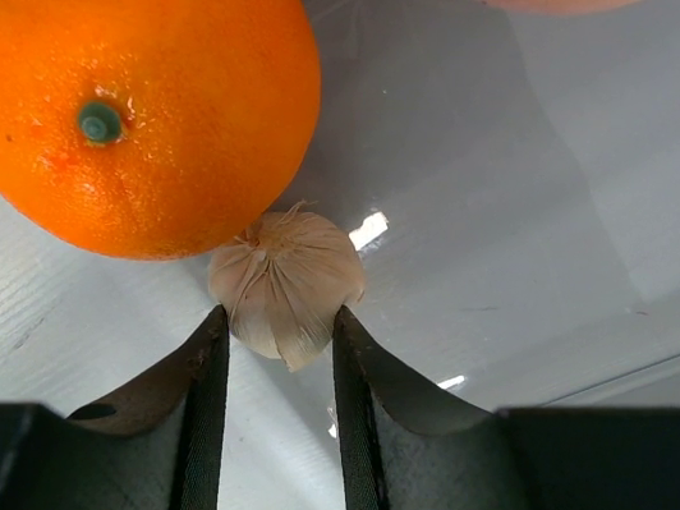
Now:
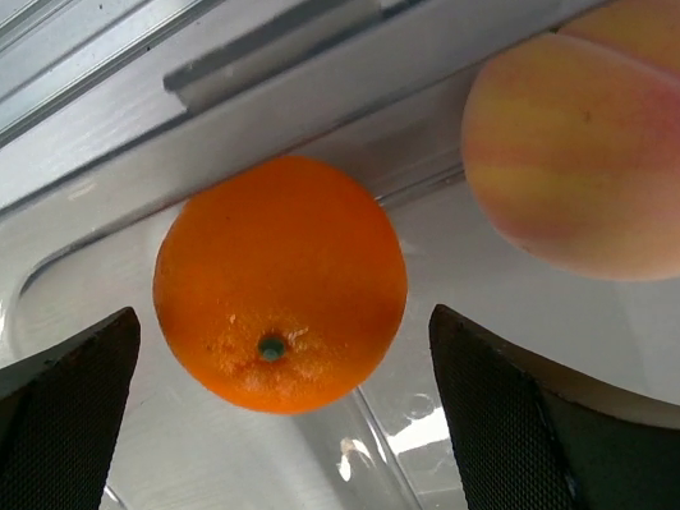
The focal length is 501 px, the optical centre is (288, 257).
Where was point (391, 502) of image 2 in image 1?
hidden
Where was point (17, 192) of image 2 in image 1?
out of view
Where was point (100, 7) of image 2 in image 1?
out of view
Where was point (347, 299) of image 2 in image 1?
[206, 33]
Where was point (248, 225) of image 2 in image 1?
out of view
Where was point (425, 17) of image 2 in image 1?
out of view
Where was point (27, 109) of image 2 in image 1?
out of view
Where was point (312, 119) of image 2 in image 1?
out of view
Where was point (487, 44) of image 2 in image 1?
out of view
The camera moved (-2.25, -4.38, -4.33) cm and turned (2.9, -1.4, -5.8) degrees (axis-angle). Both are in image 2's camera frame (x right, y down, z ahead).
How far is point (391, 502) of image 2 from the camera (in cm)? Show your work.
Same point in image 1: hidden, so can't triangulate
Depth: about 24.8 cm
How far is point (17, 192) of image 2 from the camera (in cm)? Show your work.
Same point in image 1: out of view, so can't triangulate
Depth: about 20.0 cm
